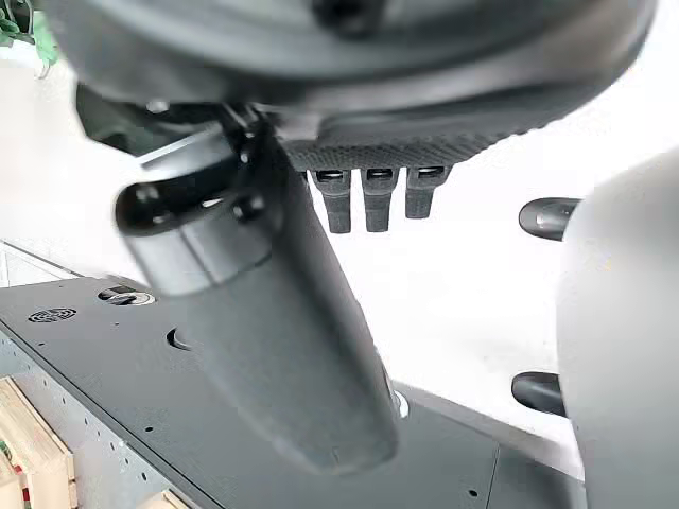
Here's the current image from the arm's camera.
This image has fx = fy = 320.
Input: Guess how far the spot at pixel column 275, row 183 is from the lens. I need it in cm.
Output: Close to 5.7 cm.
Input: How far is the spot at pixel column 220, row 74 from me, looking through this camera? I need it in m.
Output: 0.046 m from the camera.
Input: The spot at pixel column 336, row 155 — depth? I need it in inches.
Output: It's roughly 3.2 in from the lens.
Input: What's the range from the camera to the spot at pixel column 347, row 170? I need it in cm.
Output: Its depth is about 11.0 cm.
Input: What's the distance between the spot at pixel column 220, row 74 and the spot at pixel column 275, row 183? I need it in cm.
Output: The distance is about 1.8 cm.
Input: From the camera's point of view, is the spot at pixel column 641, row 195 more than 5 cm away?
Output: yes
